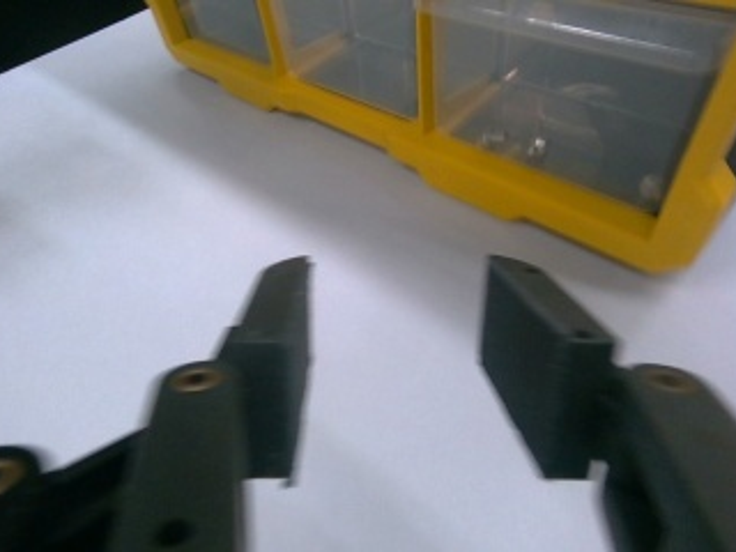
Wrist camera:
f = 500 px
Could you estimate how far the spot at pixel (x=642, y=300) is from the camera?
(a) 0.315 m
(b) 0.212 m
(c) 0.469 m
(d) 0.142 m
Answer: b
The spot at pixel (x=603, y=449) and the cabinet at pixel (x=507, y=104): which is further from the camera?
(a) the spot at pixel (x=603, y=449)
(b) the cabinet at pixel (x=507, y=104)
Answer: b
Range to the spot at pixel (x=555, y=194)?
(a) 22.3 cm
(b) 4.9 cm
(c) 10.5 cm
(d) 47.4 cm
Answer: a
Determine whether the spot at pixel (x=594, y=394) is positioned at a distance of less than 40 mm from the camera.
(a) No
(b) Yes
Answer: a
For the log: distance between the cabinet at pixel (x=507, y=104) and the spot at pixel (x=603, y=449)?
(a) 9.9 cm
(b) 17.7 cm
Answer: b
